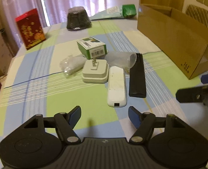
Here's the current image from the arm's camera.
In this image, the depth of point x=122, y=124 is roughly 0.194 meters.
The photo places point x=146, y=73 at a depth of 0.275 meters.
Point x=154, y=51 sits 0.335 meters from the camera.
Looking through the camera, point x=26, y=136 is about 0.053 meters away.
The distance from the camera to point x=44, y=35 is 0.407 meters.
